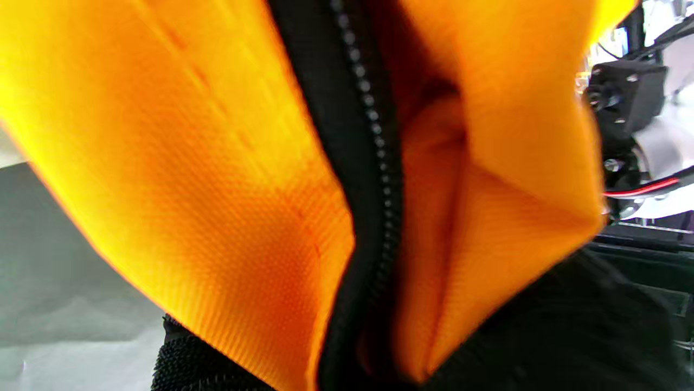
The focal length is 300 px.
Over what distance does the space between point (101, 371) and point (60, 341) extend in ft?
0.246

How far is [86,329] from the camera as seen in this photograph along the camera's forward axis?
447 mm

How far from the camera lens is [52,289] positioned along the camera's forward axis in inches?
16.94

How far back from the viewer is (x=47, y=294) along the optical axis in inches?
16.77

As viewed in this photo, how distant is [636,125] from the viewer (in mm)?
203

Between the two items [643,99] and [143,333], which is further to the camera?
[143,333]

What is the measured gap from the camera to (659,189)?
20.0cm

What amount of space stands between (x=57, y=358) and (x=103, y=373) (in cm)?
6.9

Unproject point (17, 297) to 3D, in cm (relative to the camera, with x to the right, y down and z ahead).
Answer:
(-45.3, 13.9, 40.5)

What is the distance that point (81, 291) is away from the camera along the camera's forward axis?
0.450 meters

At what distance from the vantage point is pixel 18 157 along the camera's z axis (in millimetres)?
440

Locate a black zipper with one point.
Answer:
[368,163]

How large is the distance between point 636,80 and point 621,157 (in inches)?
2.08

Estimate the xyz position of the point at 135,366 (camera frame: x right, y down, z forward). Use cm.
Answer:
(-34.0, 27.9, 48.7)

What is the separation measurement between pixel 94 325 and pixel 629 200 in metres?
0.669

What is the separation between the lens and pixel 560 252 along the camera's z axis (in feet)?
0.197

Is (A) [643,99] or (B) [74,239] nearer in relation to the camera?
(A) [643,99]
